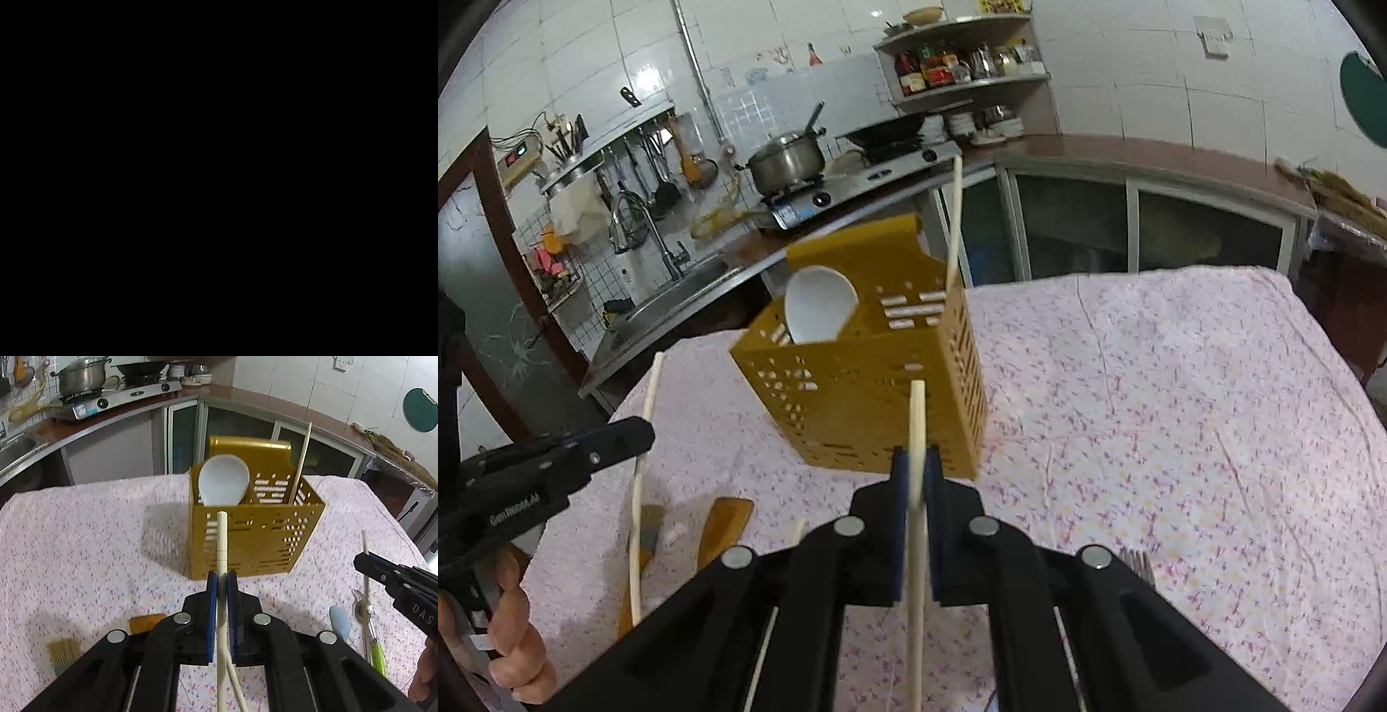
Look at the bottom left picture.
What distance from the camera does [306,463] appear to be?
1.133 metres

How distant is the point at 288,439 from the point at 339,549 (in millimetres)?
934

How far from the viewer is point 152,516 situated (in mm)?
358

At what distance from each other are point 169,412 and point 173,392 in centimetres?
23.9

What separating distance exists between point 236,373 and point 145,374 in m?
0.874

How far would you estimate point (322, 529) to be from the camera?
0.384 m

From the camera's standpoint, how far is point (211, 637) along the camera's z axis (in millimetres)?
74

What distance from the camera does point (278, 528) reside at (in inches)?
9.30

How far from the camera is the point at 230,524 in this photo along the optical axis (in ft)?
0.717

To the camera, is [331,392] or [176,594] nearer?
[176,594]

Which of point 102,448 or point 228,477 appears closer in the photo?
point 228,477

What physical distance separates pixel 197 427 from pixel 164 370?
64.0 cm

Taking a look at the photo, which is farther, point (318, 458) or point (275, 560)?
point (318, 458)

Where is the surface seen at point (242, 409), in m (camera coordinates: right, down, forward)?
(0.137, -0.722, 1.083)

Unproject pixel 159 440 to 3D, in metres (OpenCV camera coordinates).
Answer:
(-0.347, -0.538, 1.117)

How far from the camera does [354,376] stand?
3.183 ft

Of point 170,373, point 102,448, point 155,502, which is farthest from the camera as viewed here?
point 170,373

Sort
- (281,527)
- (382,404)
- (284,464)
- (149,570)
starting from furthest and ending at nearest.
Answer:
1. (382,404)
2. (149,570)
3. (284,464)
4. (281,527)

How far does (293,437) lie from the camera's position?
105.6 centimetres

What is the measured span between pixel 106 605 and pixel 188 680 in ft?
0.456

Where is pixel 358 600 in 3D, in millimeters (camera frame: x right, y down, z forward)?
(225, 110, 280)

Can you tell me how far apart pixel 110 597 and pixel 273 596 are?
8.71 inches

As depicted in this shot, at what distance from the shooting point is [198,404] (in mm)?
1180
